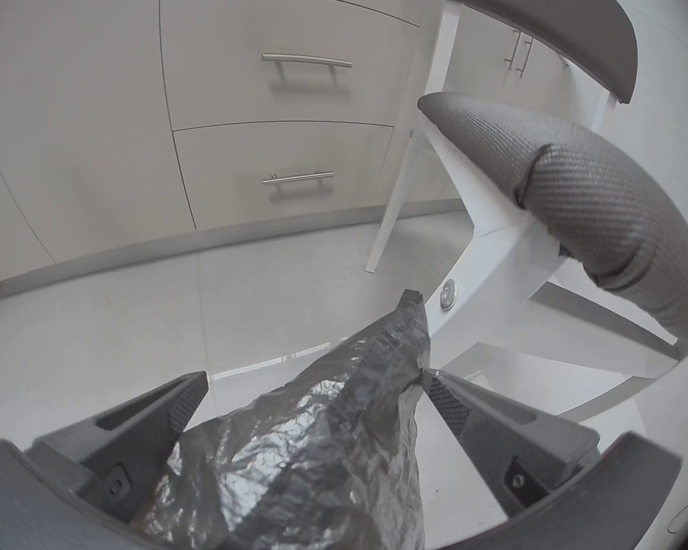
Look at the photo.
**Question:** Straight-line distance, the spot at pixel 488,384 to the spot at pixel 225,395, in centimeters? Return JSON.
**Answer:** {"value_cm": 56.6}

**Question:** Between the spot at pixel 389,172 and the spot at pixel 136,335, what's the distance, in centimeters? Return JSON.
**Answer:** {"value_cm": 71.1}

**Question:** distance from the spot at pixel 241,359 to the spot at pixel 246,92, in centimeters? Return JSON.
**Answer:** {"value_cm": 47.8}

**Question:** How much distance separates the camera from the spot at pixel 389,172, in centimeters? Return JSON.
**Answer:** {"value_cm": 55.4}

**Question:** depth of the spot at pixel 389,241
Report lengths in centimeters. Return JSON.
**Answer:** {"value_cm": 71.5}

**Question:** which one closer to camera, the spot at pixel 136,335 or the spot at pixel 246,92? Return JSON.
**Answer:** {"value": "spot at pixel 246,92"}

